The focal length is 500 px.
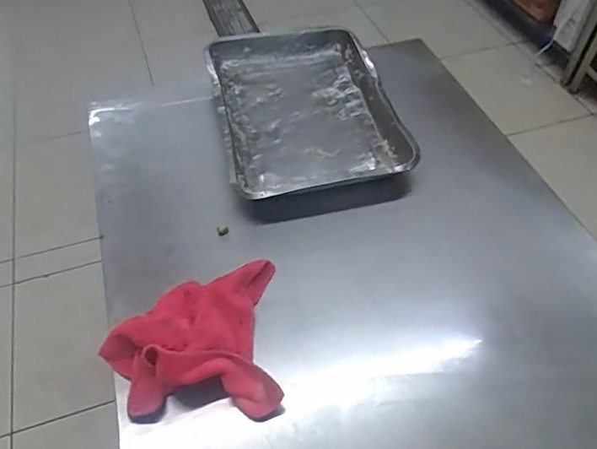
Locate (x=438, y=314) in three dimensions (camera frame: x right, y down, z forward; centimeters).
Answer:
(18.1, 11.6, 64.7)

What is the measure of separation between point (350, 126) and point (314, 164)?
0.117m

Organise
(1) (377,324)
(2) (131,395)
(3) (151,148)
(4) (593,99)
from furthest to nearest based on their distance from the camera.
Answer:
(4) (593,99), (3) (151,148), (1) (377,324), (2) (131,395)

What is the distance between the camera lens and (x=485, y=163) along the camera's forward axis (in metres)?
0.747

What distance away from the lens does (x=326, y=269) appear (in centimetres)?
67.0

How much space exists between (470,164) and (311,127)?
0.913ft

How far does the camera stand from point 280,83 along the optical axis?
0.935 meters

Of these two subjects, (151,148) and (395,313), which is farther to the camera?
(151,148)

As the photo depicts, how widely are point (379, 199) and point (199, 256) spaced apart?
0.270 m

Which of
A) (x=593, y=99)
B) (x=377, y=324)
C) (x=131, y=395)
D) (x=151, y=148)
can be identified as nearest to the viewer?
(x=131, y=395)

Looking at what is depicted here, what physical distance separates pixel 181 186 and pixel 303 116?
251mm

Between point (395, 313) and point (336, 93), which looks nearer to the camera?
point (395, 313)

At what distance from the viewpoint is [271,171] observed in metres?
0.793

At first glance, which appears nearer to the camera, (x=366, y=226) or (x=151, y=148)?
(x=366, y=226)

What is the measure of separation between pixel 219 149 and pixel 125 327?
1.233 feet

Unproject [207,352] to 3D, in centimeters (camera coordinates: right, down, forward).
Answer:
(-9.9, 13.9, 54.5)

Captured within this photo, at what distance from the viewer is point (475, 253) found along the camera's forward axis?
68.5 cm

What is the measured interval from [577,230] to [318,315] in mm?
380

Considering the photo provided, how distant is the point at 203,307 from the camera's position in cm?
59.1

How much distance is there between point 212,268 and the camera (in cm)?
68.7

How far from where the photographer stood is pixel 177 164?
32.76 inches

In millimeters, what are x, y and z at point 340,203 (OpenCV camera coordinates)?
(60, -30, 726)

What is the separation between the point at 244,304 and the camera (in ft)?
2.027
